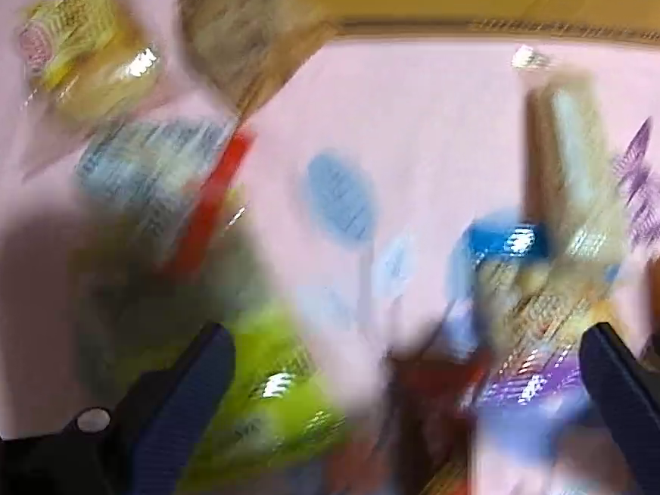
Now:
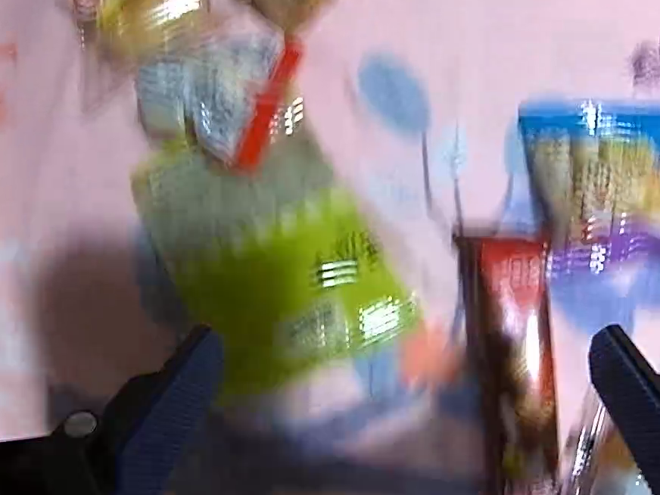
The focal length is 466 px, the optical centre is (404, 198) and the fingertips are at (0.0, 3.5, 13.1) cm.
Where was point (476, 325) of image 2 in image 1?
[401, 443]
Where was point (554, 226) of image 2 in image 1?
[489, 355]
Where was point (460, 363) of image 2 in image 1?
[383, 475]
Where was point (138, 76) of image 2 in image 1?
[82, 151]
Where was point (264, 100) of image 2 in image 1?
[206, 198]
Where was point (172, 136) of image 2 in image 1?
[113, 223]
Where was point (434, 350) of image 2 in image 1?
[358, 463]
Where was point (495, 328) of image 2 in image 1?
[420, 447]
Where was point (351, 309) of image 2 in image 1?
[277, 424]
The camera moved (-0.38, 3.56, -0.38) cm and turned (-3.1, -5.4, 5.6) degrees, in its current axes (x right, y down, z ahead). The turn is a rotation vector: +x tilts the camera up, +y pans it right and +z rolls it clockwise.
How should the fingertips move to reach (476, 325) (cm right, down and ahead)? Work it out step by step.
Same point in image 1: (401, 443)
Lens distortion: too large to triangulate
Estimated depth ≈ 16.8 cm
Right of the camera ≈ 2.7 cm
Down from the camera ≈ 4.7 cm
From the fingertips = (right, down, depth) − fingertips = (2.7, 4.7, 16.8) − (0.0, 3.5, 13.1) = (2.7, 1.2, 3.7) cm
Between the fingers? no
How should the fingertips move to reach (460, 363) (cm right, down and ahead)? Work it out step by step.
Same point in image 1: (383, 475)
Lens distortion: too large to triangulate
Estimated depth ≈ 16.3 cm
Right of the camera ≈ 2.1 cm
Down from the camera ≈ 6.1 cm
From the fingertips = (right, down, depth) − fingertips = (2.1, 6.1, 16.3) − (0.0, 3.5, 13.1) = (2.1, 2.6, 3.2) cm
Between the fingers? no
